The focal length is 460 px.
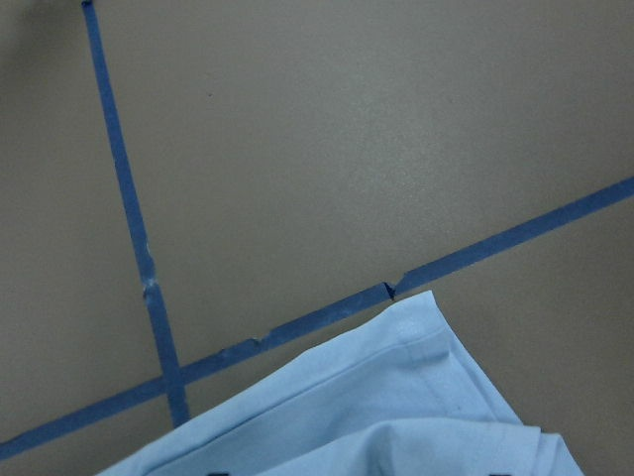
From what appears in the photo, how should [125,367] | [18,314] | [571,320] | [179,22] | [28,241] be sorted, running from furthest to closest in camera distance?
[179,22], [28,241], [18,314], [125,367], [571,320]

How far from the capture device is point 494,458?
0.204 meters

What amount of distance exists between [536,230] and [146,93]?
286 millimetres

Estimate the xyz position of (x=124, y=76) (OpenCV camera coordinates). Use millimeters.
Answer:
(-151, -124, 357)

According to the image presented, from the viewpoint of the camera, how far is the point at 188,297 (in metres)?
0.266

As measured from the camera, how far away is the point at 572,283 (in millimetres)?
235

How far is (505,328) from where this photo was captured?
0.758 feet

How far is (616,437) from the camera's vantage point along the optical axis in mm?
203

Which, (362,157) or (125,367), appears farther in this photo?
(362,157)

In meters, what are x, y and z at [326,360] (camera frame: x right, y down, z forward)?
(0.004, 0.064, 0.236)

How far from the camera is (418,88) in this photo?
0.306 m

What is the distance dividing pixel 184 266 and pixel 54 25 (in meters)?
0.282

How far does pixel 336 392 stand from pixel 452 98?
0.648 ft

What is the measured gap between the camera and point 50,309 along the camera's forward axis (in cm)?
27.7

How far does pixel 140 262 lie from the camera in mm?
282

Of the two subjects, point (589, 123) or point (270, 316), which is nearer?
point (270, 316)

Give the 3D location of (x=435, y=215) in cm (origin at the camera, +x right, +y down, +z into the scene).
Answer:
(6.8, -1.2, 26.4)

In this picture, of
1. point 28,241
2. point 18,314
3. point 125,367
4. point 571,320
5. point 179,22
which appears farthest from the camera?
point 179,22

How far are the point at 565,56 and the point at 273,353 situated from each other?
0.864 ft

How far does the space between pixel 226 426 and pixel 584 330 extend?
0.185 meters

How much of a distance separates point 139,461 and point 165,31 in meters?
0.316

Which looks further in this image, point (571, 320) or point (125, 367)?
point (125, 367)

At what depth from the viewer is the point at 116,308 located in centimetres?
27.1
